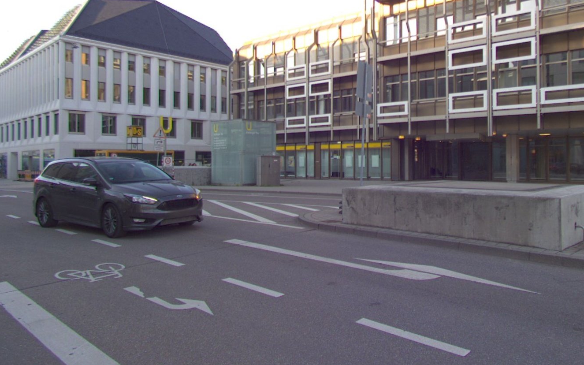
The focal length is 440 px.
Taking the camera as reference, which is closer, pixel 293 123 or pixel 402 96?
pixel 402 96

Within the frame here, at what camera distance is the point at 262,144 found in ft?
94.2

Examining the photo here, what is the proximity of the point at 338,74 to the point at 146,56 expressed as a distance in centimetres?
2323

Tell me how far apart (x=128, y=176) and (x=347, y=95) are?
2853 cm

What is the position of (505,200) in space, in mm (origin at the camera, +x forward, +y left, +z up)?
(6161, -3092, -261)

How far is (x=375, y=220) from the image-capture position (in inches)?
310

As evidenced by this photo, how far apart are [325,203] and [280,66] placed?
26.1m

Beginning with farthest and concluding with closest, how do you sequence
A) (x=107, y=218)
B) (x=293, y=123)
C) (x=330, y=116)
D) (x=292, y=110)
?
(x=292, y=110) → (x=293, y=123) → (x=330, y=116) → (x=107, y=218)

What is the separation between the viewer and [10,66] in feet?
188

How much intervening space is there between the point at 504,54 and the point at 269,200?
52.8ft

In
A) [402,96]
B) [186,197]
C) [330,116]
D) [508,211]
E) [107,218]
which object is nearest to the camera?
[508,211]

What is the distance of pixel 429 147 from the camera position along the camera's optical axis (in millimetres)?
34137

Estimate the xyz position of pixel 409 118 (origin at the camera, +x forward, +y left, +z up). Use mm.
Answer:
(26649, -7336, 3831)

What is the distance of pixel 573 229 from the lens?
5832 millimetres

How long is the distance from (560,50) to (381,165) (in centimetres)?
1417

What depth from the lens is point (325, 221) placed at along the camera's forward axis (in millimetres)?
9029

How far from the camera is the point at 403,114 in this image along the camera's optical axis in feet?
88.2

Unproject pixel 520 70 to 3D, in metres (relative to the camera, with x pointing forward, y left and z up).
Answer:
(23.18, -12.76, 6.03)

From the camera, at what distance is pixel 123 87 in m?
45.9

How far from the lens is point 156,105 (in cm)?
4827

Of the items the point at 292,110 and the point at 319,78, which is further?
the point at 292,110

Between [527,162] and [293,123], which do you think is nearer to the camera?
[527,162]

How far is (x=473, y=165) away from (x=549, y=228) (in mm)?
31750
